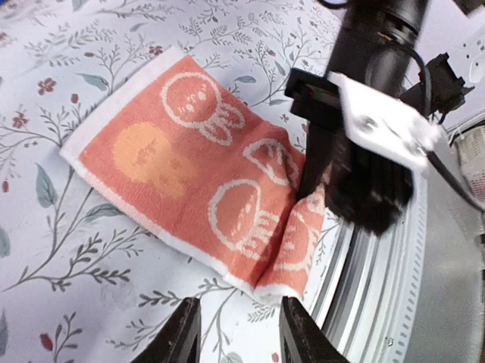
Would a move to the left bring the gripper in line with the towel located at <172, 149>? yes
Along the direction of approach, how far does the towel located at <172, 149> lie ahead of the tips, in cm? 10.3 cm
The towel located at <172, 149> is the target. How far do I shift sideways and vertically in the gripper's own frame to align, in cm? 4.8 cm left; 3.0 cm up
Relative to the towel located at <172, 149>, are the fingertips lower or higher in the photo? lower
